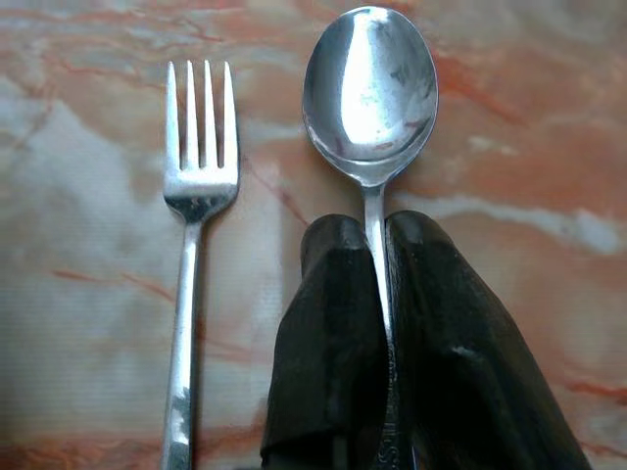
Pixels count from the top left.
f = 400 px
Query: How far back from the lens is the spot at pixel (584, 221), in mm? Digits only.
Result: 131
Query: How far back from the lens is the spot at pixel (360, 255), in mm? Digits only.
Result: 80
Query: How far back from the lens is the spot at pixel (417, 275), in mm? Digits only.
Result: 72
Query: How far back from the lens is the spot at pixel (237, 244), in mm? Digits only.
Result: 117
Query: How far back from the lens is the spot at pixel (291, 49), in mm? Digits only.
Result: 163
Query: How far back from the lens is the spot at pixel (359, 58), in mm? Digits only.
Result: 123
